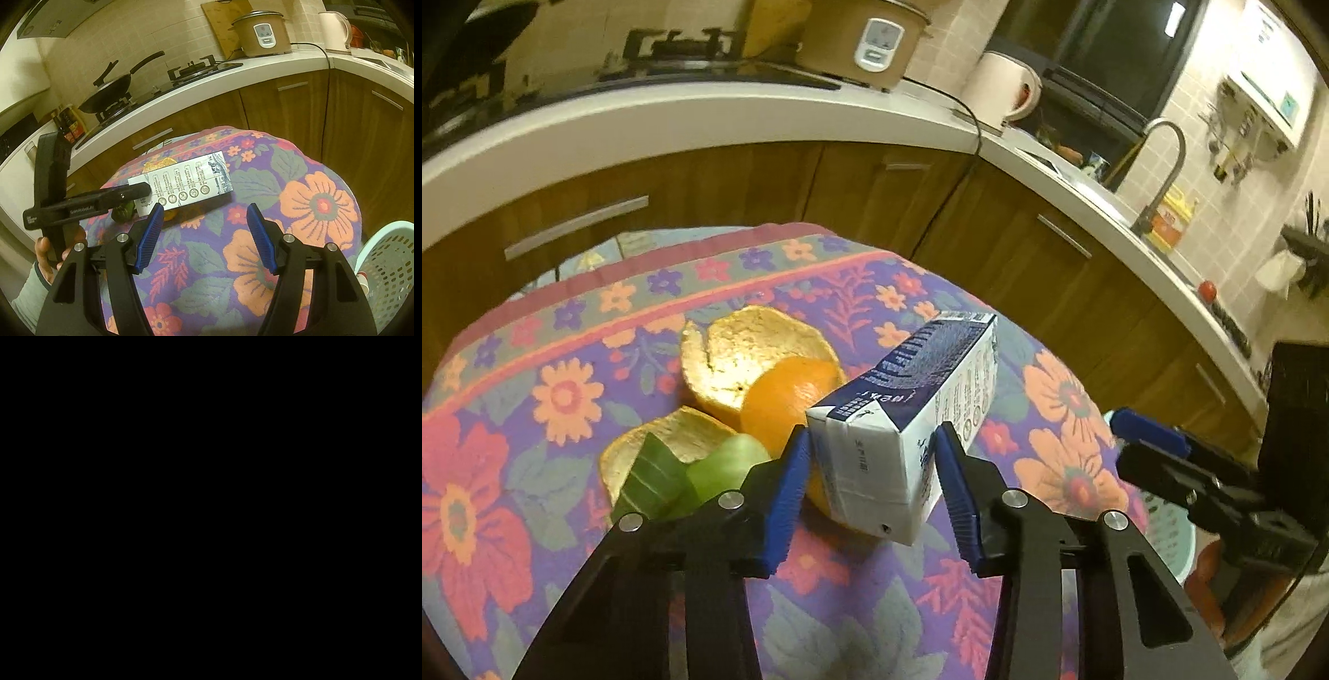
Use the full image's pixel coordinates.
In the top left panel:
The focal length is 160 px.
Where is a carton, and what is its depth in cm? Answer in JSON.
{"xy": [186, 186], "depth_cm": 19.4}
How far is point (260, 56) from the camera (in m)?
0.597
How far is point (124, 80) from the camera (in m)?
0.572
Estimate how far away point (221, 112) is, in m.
0.468
